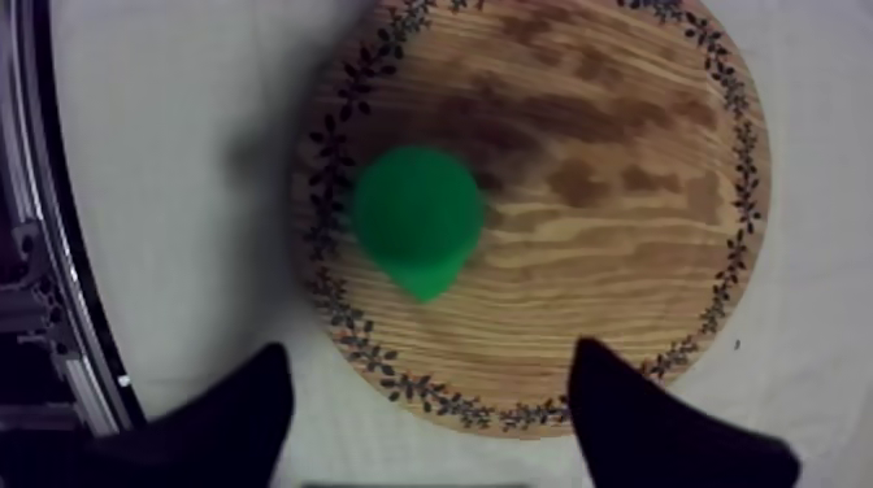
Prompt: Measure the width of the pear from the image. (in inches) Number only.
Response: 2.4

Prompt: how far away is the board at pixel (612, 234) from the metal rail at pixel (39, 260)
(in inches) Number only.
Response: 13.8

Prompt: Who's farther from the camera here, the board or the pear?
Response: board

